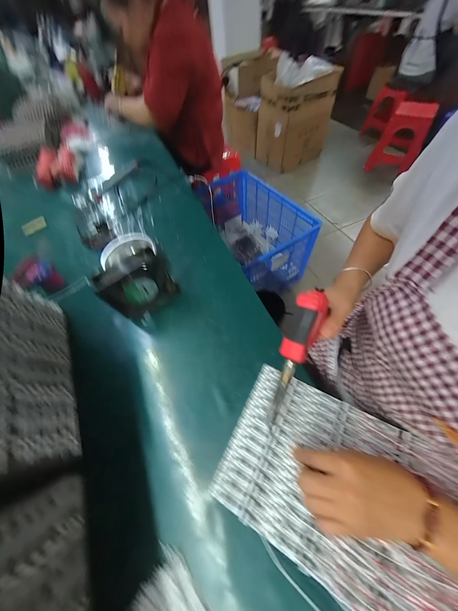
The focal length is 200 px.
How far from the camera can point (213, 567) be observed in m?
0.249

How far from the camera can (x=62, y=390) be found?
0.349 m

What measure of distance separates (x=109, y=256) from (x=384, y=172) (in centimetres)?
191.2

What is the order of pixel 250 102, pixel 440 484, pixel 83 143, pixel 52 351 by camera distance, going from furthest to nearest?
pixel 250 102, pixel 83 143, pixel 52 351, pixel 440 484

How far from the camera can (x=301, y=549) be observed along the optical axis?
23.8 cm

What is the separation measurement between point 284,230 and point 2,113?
5.923 feet

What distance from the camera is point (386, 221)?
1.045 ft

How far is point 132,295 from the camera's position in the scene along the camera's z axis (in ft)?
1.244

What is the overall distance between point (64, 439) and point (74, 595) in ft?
0.547

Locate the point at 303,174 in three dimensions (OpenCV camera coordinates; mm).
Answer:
(655, -1150, 1760)

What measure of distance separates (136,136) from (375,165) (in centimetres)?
162.5

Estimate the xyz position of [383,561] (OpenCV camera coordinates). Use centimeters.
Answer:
(16.9, 28.0, 22.0)

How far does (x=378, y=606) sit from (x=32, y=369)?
0.525m

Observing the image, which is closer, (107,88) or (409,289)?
(409,289)

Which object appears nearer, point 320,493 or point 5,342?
point 320,493

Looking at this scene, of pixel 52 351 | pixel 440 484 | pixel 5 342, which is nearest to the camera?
pixel 440 484

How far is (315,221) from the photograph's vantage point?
3.056 feet

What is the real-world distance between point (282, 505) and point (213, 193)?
1492mm

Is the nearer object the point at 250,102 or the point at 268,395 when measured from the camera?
the point at 268,395

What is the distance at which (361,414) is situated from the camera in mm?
296

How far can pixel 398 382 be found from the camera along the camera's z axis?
0.258 metres

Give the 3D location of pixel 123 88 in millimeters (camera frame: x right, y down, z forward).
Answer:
(-556, -1146, 1058)

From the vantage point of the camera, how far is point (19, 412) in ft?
0.883
